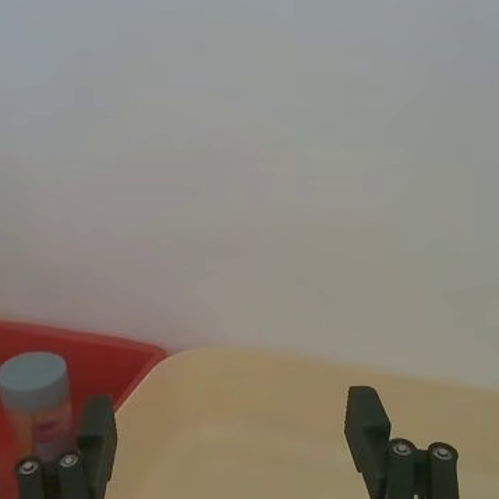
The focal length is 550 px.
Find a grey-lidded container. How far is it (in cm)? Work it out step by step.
Pixel: (34, 382)
Edges: (5, 411), (70, 401)
Span in pixels = √((70 - 5)² + (411 - 401)²) = 66 px
True span ≈ 4.5 cm
Depth = focal length · true span / span in pixels = 550 · 4.5 / 66 = 37.5 cm
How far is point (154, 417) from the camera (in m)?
0.410
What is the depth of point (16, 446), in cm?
40.6
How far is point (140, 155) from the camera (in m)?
0.411
